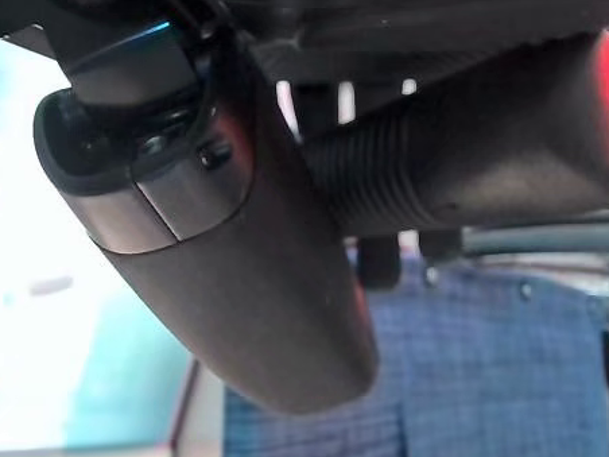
Measure the spot at pixel (237, 113) to the spot at pixel (336, 173), straight line.
A) 0.028 meters
B) 0.045 meters
C) 0.073 meters

A

how far away is the spot at pixel (198, 353) from the camera in this shot
A) 0.078 meters
B) 0.037 meters

A

Do you think the spot at pixel (237, 113) or the spot at pixel (336, 173) is closer to the camera?
A) the spot at pixel (336, 173)
B) the spot at pixel (237, 113)

B

how far is it the spot at pixel (549, 163) to the spot at pixel (232, 84)
A) 0.100 meters
B) 0.046 meters
C) 0.021 meters

B

What distance is the spot at pixel (213, 363) from the camera at?
A) 0.041 meters
B) 0.079 meters

B

Tell me how far it is between the spot at pixel (198, 353) and the spot at pixel (414, 105).
A) 0.060 meters
B) 0.023 meters
C) 0.037 meters

A

depth from camera for the spot at pixel (414, 105)
A) 0.039 meters
B) 0.022 meters
C) 0.012 meters
D) 0.071 meters

D

